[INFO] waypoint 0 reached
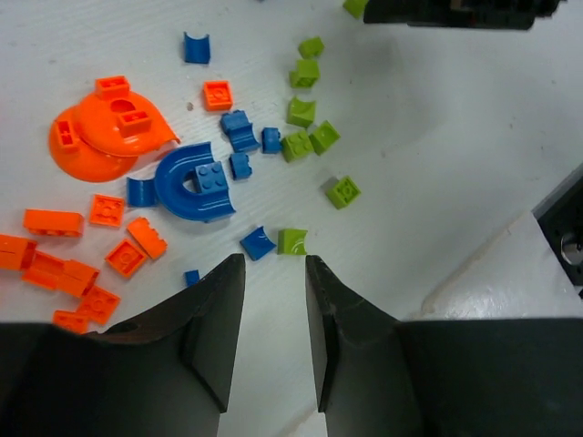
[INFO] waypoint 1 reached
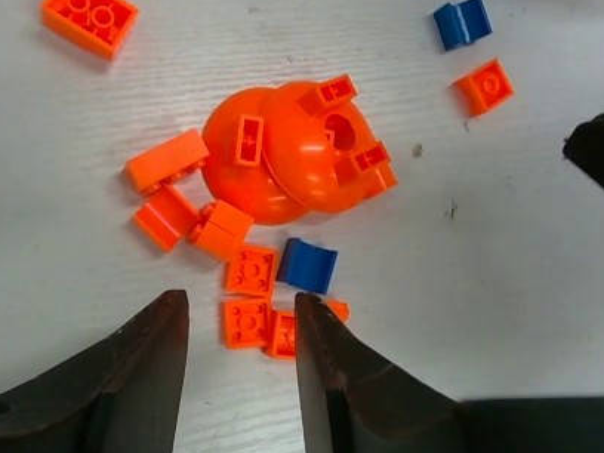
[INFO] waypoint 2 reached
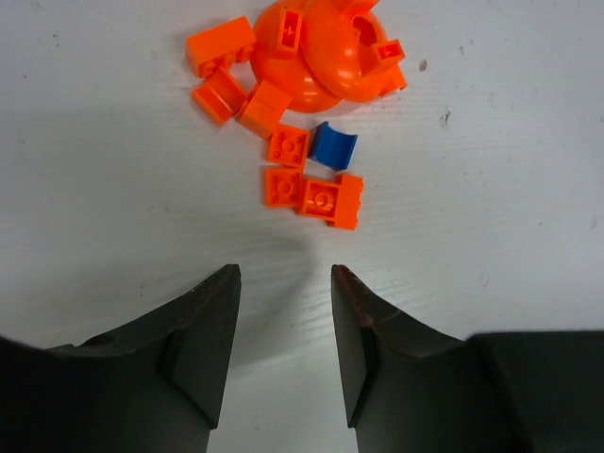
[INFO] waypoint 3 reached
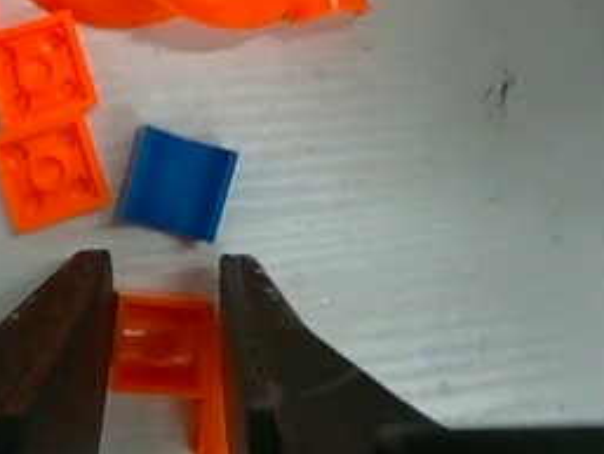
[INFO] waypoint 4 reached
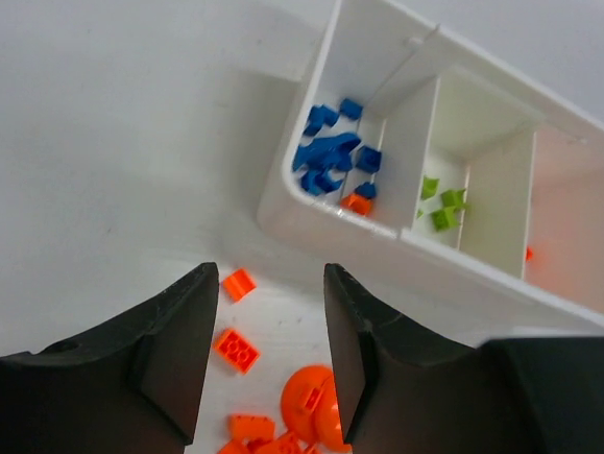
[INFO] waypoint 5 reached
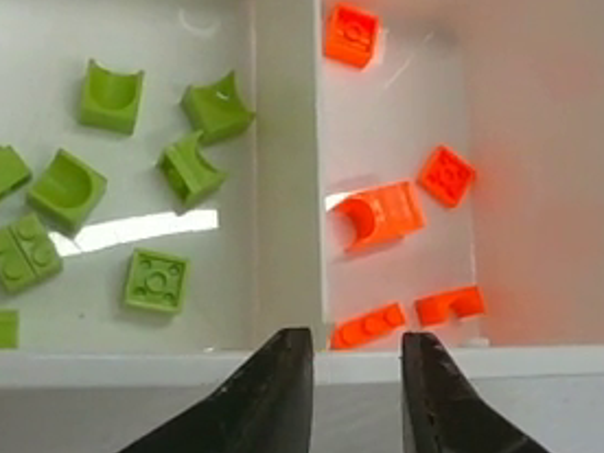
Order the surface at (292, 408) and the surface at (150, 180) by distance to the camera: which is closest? the surface at (292, 408)
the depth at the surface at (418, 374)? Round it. 5 inches
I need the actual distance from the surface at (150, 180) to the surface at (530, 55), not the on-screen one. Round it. 5 inches
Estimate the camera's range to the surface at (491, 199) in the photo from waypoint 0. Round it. 12 inches
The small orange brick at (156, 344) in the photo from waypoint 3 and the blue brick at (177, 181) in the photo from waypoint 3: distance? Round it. 1 inch
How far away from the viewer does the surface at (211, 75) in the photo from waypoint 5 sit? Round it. 11 inches
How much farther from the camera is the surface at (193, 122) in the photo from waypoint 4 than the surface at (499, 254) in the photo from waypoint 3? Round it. 4 inches
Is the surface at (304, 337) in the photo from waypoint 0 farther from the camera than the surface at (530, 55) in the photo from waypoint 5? no
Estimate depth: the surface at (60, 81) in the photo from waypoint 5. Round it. 10 inches
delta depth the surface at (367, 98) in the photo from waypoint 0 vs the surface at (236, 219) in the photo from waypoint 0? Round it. 2 inches
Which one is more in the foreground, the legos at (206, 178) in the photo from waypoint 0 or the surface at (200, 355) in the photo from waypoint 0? the surface at (200, 355) in the photo from waypoint 0
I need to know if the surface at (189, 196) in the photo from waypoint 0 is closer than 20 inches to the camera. yes
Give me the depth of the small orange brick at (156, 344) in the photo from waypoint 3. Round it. 6 inches
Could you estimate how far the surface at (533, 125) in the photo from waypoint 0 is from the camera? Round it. 13 inches
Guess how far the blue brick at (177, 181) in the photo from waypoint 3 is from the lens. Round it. 6 inches
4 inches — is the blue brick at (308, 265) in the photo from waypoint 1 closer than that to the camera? no
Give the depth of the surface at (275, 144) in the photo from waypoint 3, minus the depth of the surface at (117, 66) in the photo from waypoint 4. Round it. -4 inches
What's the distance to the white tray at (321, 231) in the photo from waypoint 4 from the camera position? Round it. 9 inches
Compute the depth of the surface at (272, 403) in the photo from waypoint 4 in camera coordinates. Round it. 10 inches
